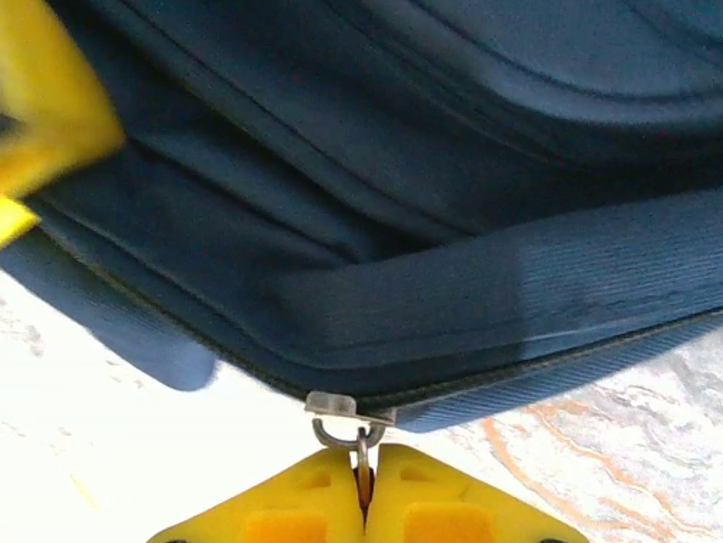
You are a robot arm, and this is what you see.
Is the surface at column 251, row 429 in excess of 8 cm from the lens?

yep

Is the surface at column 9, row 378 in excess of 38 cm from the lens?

nope

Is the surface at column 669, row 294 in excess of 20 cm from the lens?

nope

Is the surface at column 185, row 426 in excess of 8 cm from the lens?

yep

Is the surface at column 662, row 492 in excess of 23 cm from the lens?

nope

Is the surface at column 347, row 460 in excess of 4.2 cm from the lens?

yep

